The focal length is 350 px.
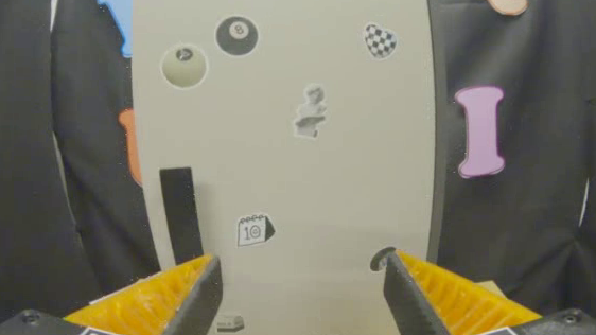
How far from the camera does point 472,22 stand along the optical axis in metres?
0.819

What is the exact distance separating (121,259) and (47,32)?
889 millimetres

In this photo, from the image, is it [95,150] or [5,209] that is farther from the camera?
[95,150]

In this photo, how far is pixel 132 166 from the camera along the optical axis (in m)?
0.973

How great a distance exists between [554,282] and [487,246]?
387mm

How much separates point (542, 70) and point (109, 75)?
4.375 ft

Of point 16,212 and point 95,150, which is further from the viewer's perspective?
point 95,150

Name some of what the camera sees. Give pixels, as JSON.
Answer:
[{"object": "tall pale grey shoe cabinet", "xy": [285, 144]}, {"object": "black vertical handle", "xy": [180, 215]}]

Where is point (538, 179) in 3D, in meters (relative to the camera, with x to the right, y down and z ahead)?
(0.747, 0.063, 0.900)

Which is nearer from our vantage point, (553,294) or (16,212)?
(16,212)

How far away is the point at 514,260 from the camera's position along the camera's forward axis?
97.6cm

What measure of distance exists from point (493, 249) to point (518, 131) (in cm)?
43.8

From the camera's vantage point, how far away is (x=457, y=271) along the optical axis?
3.324 feet

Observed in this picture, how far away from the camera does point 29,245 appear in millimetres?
788

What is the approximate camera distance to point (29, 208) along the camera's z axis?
0.805 metres

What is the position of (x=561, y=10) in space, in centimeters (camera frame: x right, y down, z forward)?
(85.2, -54.7, 75.7)

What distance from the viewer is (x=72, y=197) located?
0.969 m

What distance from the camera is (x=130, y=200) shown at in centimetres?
98.2
